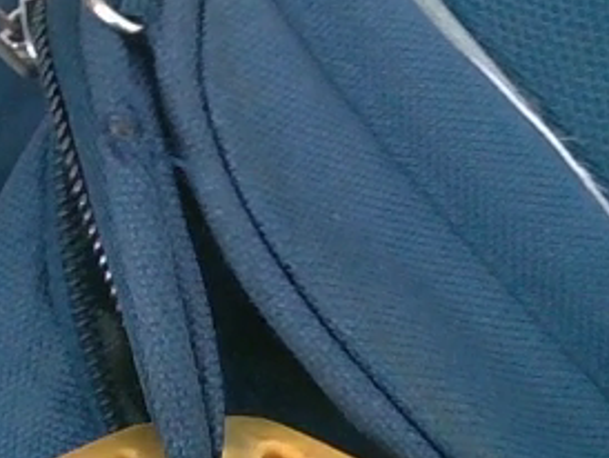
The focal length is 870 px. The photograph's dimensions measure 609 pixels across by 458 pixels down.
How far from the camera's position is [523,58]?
0.357ft

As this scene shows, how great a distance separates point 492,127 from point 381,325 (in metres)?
0.03

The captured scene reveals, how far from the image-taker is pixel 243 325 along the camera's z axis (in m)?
0.10

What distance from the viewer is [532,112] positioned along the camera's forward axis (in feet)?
0.35

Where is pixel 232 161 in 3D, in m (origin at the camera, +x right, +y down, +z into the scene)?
(-0.008, -0.007, 0.092)

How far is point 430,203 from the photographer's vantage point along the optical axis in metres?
0.10

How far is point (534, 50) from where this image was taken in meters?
0.11

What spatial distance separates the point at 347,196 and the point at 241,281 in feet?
0.05

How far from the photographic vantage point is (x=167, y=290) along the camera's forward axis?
0.08m

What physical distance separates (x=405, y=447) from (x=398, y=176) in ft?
0.10

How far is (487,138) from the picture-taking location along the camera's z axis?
0.340 feet

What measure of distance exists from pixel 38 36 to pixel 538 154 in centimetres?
6.0

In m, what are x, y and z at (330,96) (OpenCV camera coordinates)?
(0.003, -0.015, 0.099)

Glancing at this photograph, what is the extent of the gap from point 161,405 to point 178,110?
30 millimetres

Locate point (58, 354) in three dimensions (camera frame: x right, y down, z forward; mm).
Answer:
(-28, 14, 99)

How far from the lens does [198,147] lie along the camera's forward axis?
90 mm

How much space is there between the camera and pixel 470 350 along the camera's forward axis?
0.10 m

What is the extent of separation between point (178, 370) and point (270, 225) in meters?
0.02
